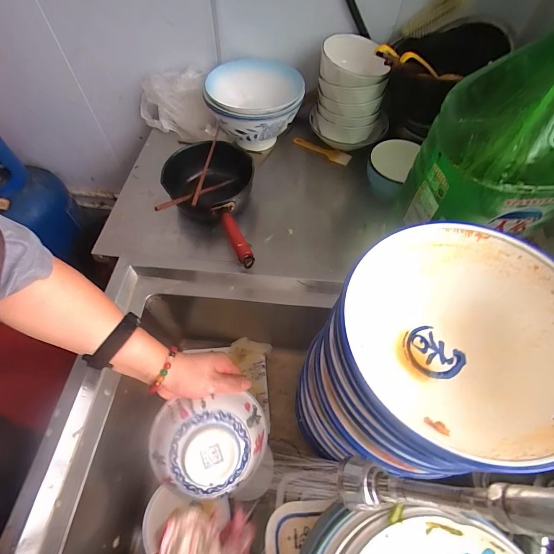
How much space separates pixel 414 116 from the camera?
27.33 inches

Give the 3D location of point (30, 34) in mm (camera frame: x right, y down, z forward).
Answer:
(-615, -606, 755)

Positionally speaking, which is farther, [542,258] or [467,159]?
[467,159]

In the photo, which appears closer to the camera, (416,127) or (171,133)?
(416,127)

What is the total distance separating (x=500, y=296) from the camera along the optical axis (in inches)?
12.45

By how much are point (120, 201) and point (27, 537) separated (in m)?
0.580

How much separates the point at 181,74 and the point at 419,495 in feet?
2.978

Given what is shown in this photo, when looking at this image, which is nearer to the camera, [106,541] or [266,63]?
[106,541]

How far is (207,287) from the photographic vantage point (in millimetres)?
551

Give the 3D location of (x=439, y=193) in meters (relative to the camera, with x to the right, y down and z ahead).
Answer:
(0.230, -0.118, 0.439)

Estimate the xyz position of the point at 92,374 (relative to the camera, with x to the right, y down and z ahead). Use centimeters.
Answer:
(-27.8, 14.7, 46.2)

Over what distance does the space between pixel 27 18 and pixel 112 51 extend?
185 mm

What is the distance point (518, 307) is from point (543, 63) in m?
0.266

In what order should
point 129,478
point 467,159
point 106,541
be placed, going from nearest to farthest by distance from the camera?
1. point 467,159
2. point 106,541
3. point 129,478

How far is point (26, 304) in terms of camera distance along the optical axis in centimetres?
32.0

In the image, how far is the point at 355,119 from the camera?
706 millimetres

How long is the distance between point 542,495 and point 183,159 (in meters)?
0.733

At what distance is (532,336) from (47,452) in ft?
1.920

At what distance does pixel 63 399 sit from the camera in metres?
0.444

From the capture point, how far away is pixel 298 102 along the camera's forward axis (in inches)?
26.39

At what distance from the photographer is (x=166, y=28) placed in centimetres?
74.4

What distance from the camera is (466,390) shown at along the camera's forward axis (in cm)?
31.0

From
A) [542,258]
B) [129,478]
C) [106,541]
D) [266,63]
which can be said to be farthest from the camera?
[266,63]
